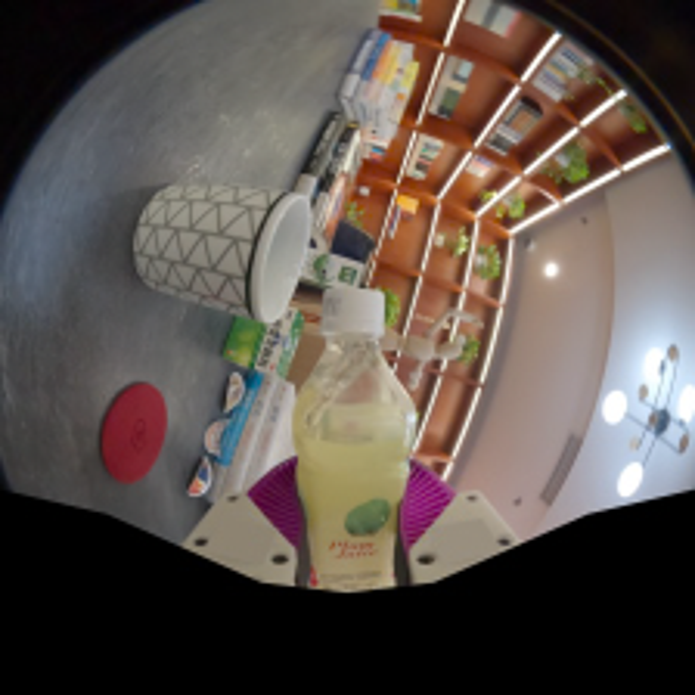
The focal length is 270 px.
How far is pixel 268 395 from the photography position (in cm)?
39.9

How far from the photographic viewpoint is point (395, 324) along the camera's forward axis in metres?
2.443

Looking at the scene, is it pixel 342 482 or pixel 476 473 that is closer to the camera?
pixel 342 482

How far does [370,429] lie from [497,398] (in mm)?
2595

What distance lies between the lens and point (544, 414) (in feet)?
5.186

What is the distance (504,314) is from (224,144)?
2.677 metres

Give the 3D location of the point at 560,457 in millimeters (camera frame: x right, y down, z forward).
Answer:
(1407, 746, 1257)

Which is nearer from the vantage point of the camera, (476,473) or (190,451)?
(190,451)

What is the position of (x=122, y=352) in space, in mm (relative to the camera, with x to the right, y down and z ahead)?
(-147, 4, 128)

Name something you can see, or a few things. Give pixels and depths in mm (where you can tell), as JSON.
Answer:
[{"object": "red bottle cap", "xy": [134, 429], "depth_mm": 147}, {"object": "grey table", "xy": [125, 141]}]

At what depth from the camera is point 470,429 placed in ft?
7.684

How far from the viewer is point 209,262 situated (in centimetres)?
11.2

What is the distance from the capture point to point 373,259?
2.316 m

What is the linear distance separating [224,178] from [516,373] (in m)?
2.505

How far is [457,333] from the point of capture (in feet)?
8.055

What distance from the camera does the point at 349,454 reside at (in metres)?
0.093

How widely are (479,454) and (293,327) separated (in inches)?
99.01

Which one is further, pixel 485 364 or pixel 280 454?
pixel 485 364
